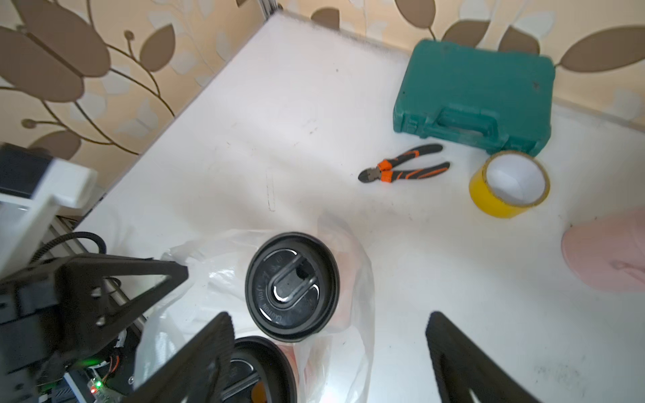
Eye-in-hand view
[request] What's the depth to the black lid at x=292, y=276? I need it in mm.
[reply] 206 millimeters from the camera.
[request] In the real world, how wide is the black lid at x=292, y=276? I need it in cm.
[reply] Somewhere near 8.7 centimeters.
